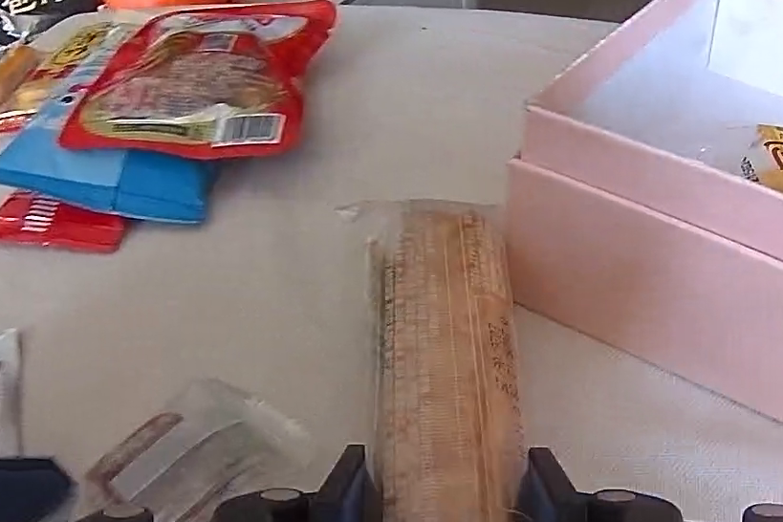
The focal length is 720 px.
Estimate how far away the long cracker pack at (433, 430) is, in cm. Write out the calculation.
Actual span ≈ 2.9 cm
Edges: (375, 433), (522, 427)
Span in pixels = sqrt((522 - 375)^2 + (433 - 427)^2) = 147 px
Depth = focal length * actual span / span in pixels = 720 * 2.9 / 147 = 14.2 cm
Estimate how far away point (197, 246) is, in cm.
23.9
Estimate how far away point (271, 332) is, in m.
0.210
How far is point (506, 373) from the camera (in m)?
0.146
